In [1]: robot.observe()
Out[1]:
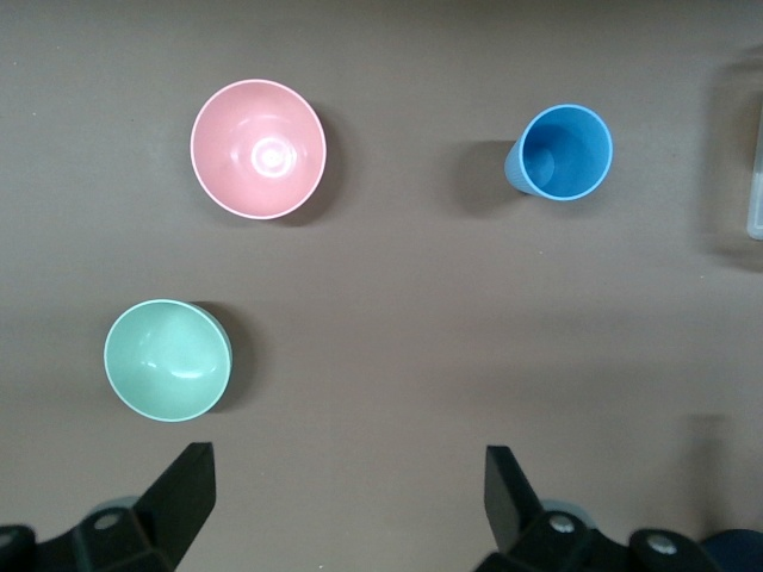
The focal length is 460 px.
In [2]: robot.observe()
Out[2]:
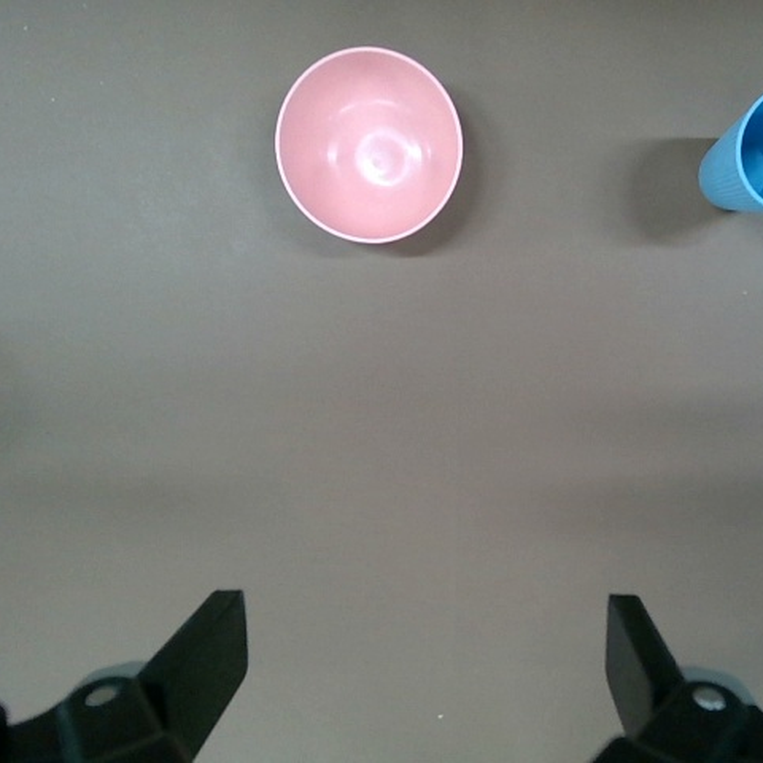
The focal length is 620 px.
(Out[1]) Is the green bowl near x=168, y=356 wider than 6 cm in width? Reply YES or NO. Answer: YES
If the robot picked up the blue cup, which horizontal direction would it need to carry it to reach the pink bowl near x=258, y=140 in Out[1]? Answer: left
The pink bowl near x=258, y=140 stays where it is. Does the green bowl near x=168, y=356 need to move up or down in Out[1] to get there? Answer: up
